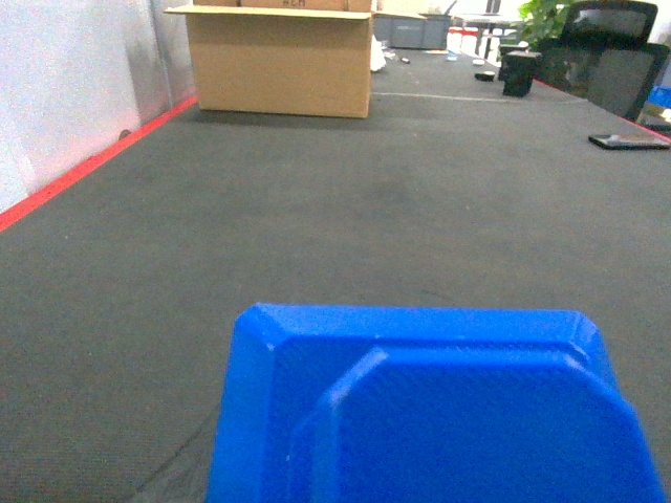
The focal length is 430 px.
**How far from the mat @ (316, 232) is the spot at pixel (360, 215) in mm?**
86 millimetres

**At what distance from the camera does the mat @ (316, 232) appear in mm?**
590 millimetres

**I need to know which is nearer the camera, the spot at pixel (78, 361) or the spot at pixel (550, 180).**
the spot at pixel (78, 361)

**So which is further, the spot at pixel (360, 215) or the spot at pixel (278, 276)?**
the spot at pixel (360, 215)

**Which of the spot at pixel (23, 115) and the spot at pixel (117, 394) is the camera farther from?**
the spot at pixel (23, 115)

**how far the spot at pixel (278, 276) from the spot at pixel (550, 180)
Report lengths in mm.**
583 millimetres

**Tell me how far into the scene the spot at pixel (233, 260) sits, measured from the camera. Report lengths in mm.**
522 millimetres

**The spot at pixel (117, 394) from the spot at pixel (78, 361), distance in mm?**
64 millimetres

